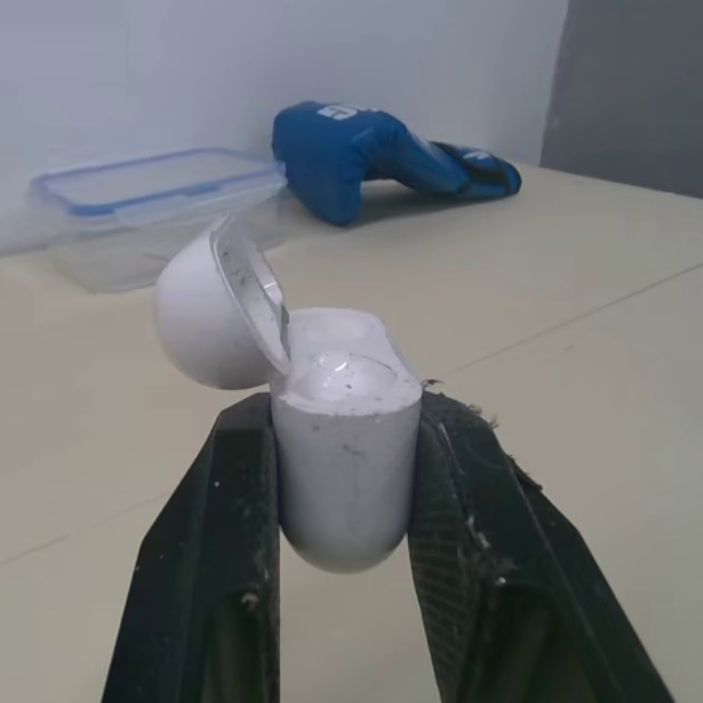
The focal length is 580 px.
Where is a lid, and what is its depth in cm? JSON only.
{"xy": [220, 312], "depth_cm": 7.6}
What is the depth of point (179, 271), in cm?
7.7
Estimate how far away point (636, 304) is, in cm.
41.8
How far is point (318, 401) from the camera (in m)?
0.076
